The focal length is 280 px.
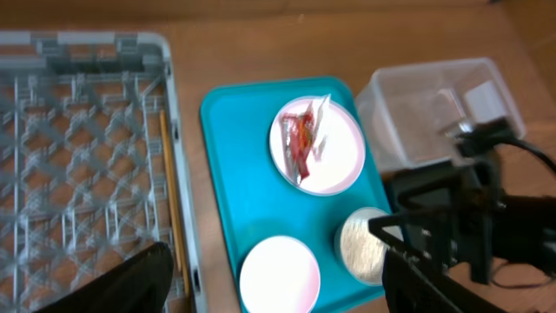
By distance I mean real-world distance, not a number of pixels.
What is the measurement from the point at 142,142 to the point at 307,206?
291mm

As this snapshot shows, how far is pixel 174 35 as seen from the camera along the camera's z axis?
1.705 ft

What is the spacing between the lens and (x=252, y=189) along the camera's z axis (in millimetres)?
476

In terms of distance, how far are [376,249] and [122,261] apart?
0.404 meters

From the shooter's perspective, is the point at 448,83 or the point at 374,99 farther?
the point at 448,83

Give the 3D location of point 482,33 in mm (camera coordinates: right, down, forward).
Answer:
(570, -346, 782)

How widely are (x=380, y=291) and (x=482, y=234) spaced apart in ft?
1.000

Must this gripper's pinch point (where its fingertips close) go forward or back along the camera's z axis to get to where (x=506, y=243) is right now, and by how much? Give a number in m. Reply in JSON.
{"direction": "forward", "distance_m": 0.136}

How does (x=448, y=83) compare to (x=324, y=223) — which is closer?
(x=324, y=223)

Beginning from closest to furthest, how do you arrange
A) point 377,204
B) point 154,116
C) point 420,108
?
point 154,116
point 377,204
point 420,108

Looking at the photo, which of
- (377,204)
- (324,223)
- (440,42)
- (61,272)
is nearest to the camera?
(61,272)

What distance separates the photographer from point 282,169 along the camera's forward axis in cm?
48.0

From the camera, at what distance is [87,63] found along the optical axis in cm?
41.1

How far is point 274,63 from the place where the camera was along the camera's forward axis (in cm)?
56.2

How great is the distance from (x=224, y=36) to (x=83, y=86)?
0.857ft

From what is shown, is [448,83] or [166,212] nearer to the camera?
[166,212]

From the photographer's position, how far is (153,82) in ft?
1.517

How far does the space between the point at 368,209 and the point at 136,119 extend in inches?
15.94

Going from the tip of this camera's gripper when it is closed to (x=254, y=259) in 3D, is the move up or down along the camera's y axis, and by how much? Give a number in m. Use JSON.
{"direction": "down", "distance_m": 0.114}

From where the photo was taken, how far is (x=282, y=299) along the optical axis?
431mm

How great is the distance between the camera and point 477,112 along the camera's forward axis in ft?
2.092

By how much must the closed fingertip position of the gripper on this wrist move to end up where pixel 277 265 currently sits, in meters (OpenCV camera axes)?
(-0.001, 0.131, 0.332)

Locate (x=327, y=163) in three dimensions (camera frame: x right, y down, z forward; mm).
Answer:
(90, 11, 522)

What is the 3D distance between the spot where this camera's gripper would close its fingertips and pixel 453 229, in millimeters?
197

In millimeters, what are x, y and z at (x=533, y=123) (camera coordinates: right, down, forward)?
(666, -87, 730)

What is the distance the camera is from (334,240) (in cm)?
48.9

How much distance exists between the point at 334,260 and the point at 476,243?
282 mm
